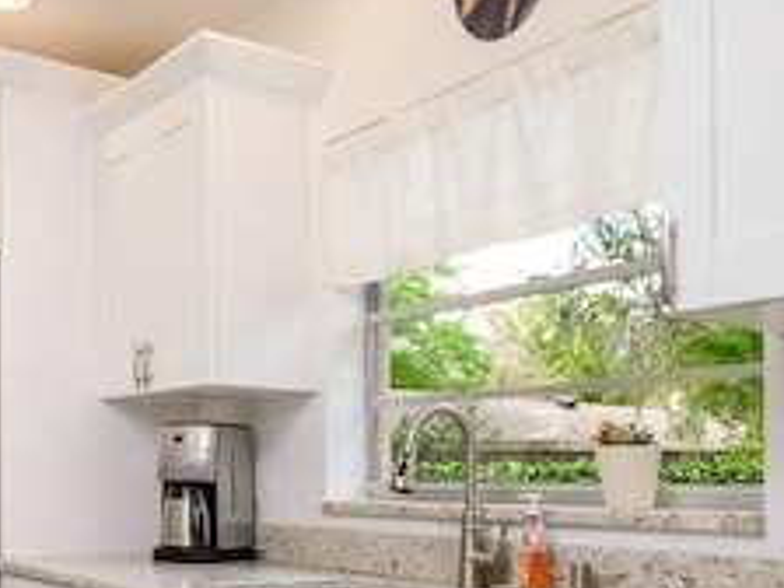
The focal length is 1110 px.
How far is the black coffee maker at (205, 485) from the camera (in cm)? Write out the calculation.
Edges: (205, 423), (205, 563)
Actual size ≈ 39.0 cm
Size in pixels = 563 - 423 = 140 px
Depth = focal length * actual size / size in pixels = 1110 * 39.0 / 140 = 309.2 cm
